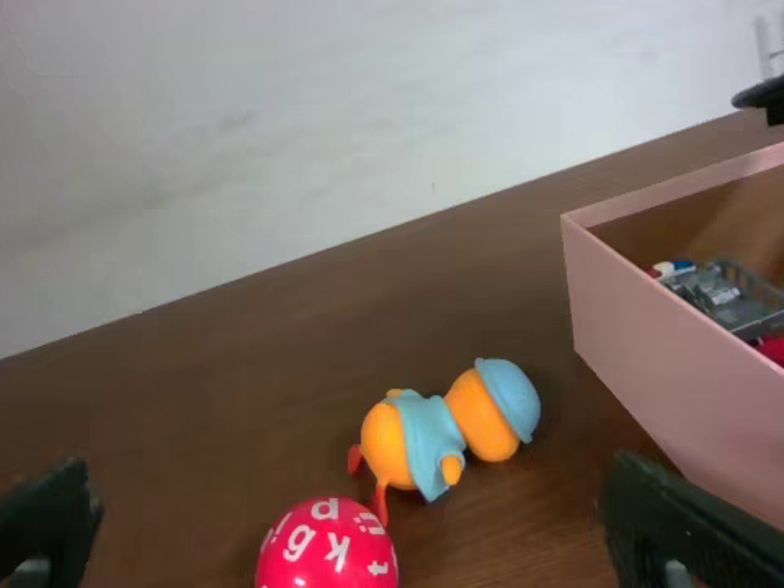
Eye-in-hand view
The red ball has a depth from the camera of 21.3cm.
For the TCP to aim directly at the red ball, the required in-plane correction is 1.0cm left and 11.3cm down.
